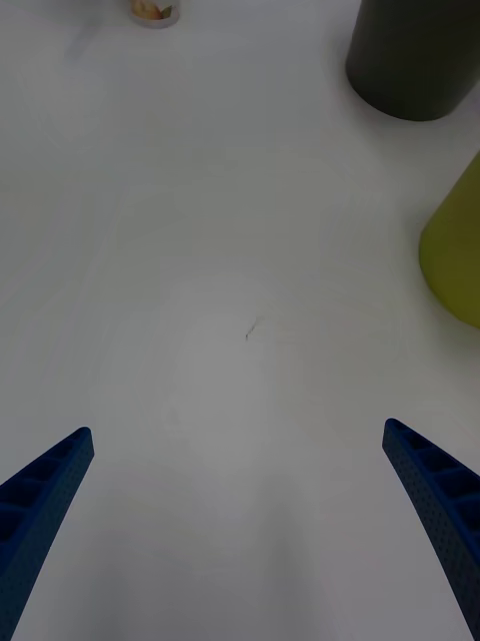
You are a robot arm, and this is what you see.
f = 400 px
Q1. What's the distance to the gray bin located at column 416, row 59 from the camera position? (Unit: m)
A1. Roughly 0.421m.

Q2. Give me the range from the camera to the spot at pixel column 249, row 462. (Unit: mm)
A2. Roughly 312mm.

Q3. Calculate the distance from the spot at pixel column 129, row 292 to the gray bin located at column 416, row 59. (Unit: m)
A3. Roughly 0.395m.

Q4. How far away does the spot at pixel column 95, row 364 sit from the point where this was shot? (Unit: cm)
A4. Roughly 32.7cm.

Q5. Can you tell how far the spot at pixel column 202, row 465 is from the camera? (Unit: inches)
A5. Roughly 12.1in.

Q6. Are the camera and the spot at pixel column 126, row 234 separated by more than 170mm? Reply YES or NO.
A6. YES.

